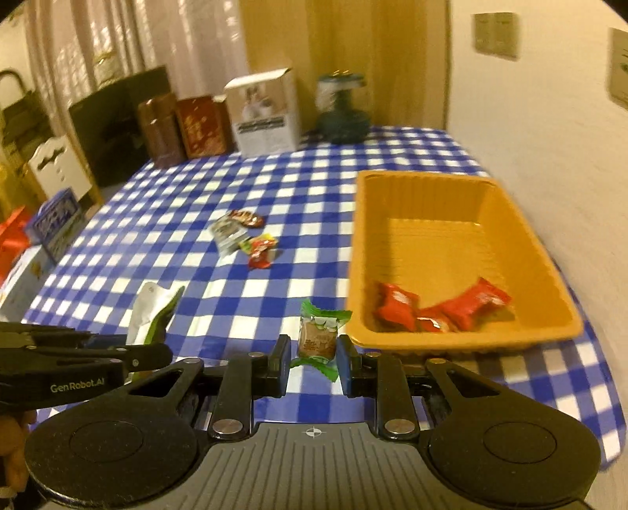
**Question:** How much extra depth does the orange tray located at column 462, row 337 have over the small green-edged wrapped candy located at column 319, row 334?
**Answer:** 47 millimeters

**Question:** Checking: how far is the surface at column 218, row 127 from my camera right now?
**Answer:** 616 millimeters

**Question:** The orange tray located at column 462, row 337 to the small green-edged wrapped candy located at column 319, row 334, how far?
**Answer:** 118 millimeters

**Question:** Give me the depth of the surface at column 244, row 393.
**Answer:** 71 millimeters

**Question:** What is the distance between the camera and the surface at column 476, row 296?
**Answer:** 259 millimeters

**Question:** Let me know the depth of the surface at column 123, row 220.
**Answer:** 506 millimeters

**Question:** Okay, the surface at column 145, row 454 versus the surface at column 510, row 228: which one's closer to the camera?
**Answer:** the surface at column 145, row 454

